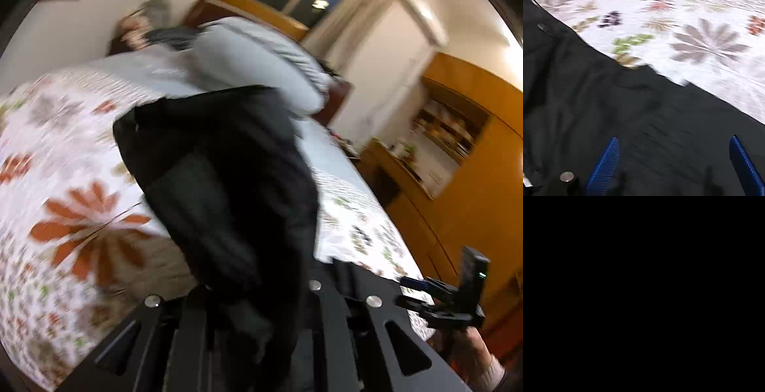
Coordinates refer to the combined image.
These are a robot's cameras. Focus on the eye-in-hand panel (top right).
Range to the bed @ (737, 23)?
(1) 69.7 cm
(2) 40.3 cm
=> 2
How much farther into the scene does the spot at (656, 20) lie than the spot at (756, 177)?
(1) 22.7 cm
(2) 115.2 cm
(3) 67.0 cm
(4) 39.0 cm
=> 4
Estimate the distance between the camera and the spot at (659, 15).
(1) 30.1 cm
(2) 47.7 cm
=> 2
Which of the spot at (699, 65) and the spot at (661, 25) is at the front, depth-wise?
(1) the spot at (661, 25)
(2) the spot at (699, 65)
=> 2
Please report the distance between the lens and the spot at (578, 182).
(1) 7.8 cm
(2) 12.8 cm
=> 1
